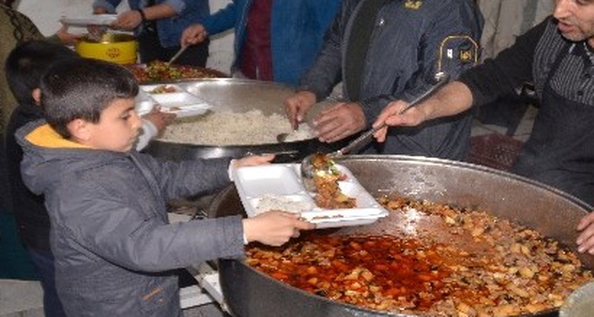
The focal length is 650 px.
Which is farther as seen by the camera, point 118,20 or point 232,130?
point 118,20

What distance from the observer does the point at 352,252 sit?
90.2 inches

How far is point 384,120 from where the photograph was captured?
2.60 meters

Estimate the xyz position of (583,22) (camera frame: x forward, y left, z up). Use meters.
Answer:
(2.28, -1.01, 0.48)

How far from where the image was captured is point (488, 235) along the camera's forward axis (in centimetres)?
240

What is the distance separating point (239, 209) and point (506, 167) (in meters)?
2.25

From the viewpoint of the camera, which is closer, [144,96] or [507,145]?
[144,96]

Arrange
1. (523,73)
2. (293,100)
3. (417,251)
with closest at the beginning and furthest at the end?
(417,251) → (523,73) → (293,100)

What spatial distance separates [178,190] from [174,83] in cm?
141

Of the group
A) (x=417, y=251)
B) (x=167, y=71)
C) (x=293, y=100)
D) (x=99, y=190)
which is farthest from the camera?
(x=167, y=71)

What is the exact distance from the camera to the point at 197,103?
330cm

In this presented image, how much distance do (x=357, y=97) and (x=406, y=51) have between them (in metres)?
0.49

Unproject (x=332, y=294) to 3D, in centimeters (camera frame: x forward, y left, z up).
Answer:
(193, -11, -41)

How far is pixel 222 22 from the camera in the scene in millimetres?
4867

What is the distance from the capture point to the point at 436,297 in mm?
1984

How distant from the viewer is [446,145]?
125 inches

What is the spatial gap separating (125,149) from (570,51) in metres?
1.70

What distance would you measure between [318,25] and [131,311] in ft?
8.92

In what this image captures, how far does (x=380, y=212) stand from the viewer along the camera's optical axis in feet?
6.80

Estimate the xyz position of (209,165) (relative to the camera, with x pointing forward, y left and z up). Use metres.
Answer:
(2.40, 0.32, -0.03)

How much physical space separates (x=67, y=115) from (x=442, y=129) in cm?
180

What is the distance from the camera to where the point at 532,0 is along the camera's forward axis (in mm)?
8516

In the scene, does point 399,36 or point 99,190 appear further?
point 399,36
